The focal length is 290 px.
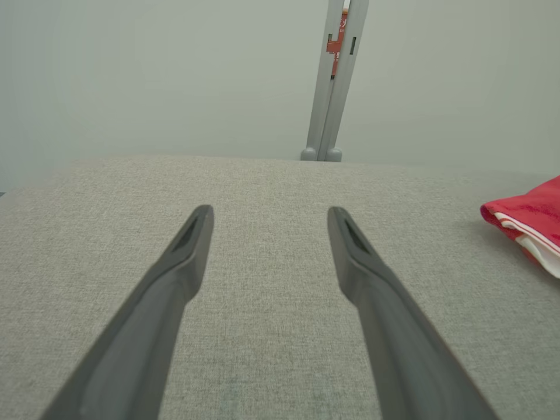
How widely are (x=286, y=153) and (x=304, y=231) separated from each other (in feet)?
1.653

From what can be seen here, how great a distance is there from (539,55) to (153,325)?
3.118ft

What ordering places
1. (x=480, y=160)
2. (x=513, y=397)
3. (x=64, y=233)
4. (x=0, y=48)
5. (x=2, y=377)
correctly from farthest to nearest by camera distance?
(x=480, y=160), (x=0, y=48), (x=64, y=233), (x=513, y=397), (x=2, y=377)

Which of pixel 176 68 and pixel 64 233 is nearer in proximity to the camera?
pixel 64 233

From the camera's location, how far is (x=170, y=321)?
0.229 ft

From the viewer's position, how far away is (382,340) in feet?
0.219

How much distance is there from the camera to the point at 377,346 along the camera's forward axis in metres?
0.070

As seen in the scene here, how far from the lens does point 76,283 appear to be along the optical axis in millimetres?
203

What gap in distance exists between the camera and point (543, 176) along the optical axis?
463 mm

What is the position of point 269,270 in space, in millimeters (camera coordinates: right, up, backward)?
(-9, -48, -230)

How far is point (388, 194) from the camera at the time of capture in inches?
13.46

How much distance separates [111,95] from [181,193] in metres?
0.479

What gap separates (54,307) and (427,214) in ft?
1.139

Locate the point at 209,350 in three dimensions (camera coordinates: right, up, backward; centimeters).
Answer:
(-4.4, -8.8, -17.6)

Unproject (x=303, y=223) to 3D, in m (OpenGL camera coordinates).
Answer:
(0.022, -0.013, -0.279)

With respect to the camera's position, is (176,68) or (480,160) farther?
(480,160)

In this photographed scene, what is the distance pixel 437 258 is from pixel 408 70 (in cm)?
55.6

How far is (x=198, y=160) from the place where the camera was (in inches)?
15.12

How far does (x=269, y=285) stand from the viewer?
0.218 meters

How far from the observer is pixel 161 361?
0.212ft

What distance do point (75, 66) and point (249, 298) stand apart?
668 mm

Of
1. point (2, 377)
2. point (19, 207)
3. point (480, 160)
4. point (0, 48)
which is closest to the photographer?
point (2, 377)

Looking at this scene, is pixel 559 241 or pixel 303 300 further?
pixel 559 241
